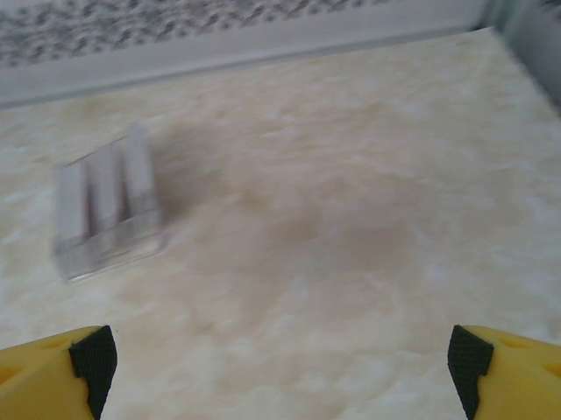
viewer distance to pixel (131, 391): 10.5 inches
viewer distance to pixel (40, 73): 18.9 inches
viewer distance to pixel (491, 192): 12.9 inches
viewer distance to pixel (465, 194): 13.0 inches
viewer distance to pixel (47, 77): 19.1 inches
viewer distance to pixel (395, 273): 11.6 inches
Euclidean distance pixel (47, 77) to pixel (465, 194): 22.1 inches
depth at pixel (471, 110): 15.3 inches
